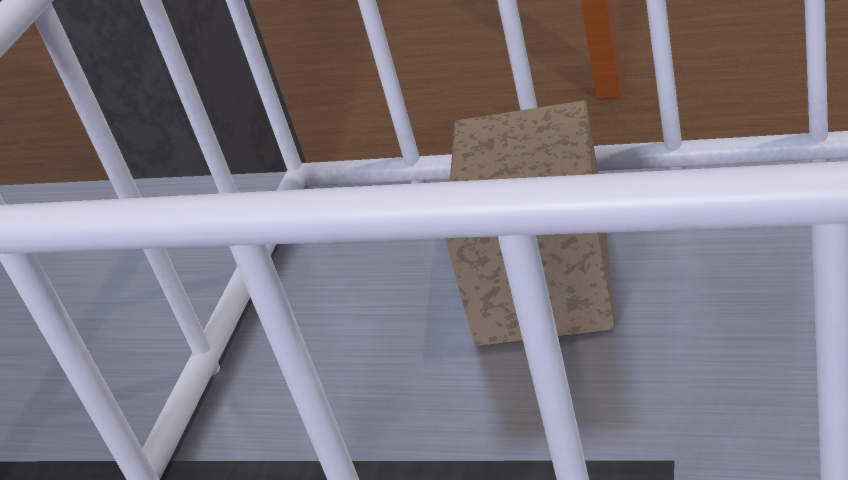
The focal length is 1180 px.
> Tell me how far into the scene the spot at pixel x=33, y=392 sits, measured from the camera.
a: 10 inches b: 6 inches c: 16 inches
c
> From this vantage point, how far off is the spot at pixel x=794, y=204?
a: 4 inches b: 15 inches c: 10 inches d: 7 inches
d
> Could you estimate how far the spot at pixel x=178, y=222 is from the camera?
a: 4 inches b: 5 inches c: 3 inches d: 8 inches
d
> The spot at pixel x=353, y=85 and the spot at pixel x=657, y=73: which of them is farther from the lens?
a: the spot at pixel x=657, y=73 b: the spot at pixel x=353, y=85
b
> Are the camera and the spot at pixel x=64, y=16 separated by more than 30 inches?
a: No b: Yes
b
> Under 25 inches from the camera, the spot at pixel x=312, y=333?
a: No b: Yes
b
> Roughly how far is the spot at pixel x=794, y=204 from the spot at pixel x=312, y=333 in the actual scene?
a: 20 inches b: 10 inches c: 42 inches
b
